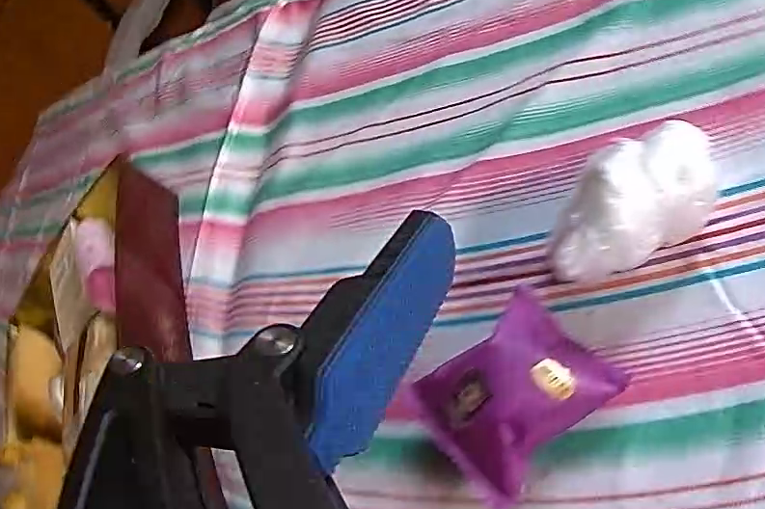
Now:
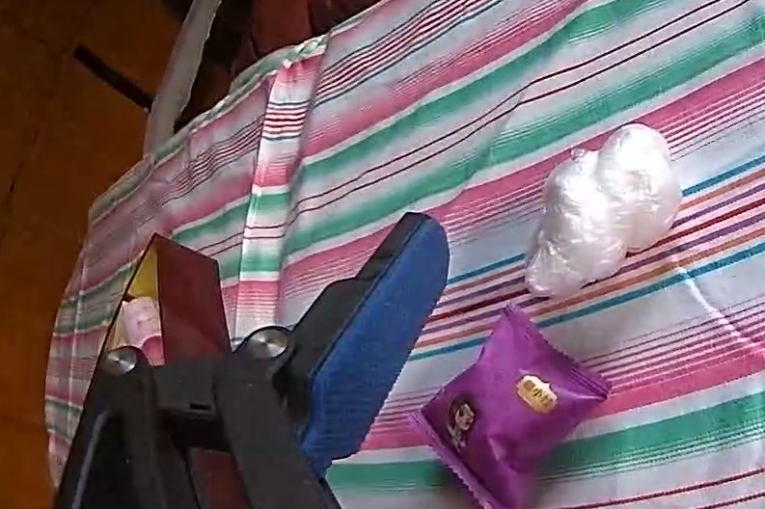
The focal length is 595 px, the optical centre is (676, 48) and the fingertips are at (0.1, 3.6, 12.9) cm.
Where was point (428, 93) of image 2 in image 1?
[442, 57]
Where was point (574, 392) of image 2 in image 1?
[592, 382]
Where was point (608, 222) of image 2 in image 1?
[650, 213]
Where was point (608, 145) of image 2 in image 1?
[651, 137]
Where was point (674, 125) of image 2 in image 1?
[712, 127]
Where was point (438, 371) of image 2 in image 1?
[439, 345]
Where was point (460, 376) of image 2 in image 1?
[465, 354]
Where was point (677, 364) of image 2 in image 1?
[697, 362]
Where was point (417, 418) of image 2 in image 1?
[407, 392]
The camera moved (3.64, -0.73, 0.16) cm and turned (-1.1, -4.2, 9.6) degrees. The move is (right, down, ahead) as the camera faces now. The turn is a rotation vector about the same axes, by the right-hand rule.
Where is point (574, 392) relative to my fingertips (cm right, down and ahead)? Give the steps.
In image 1: (592, 382)
Lens distortion: too large to triangulate
Estimated depth ≈ 16.6 cm
Right of the camera ≈ -3.3 cm
Down from the camera ≈ 11.1 cm
From the fingertips = (right, down, depth) − fingertips = (-3.3, 11.1, 16.6) − (0.1, 3.6, 12.9) = (-3.4, 7.5, 3.7) cm
Between the fingers? no
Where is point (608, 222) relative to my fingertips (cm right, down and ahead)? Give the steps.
In image 1: (650, 213)
Lens distortion: small
Corrected for the turn = (650, 213) rotated by (1.1, 4.2, -9.6) degrees = (720, 199)
Shift in x = 720 − 608 = 112 px
Pixels from centre = 720 − 676 = 44 px
Depth = (focal length × move right − pixels from centre × move ahead) / shift = (595 × 3.64 − 44 × 0.16) / 112 = (2165.8 − 7.04) / 112 = 2158.76 / 112 = 19.3 cm
Right of the camera ≈ -2.3 cm
Down from the camera ≈ 5.9 cm
From the fingertips = (right, down, depth) − fingertips = (-2.3, 5.9, 19.3) − (0.1, 3.6, 12.9) = (-2.4, 2.3, 6.4) cm
Between the fingers? no
